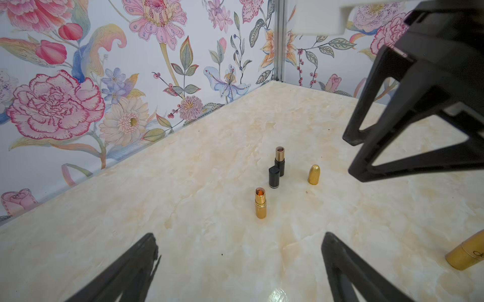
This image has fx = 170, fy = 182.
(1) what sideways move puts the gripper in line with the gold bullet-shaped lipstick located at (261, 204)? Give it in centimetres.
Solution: 3.5 cm to the right, more or less.
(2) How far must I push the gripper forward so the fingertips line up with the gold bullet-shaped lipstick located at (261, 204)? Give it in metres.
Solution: 0.143 m or so.
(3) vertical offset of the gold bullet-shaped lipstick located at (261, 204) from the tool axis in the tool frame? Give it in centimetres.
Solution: It's 11.5 cm down.
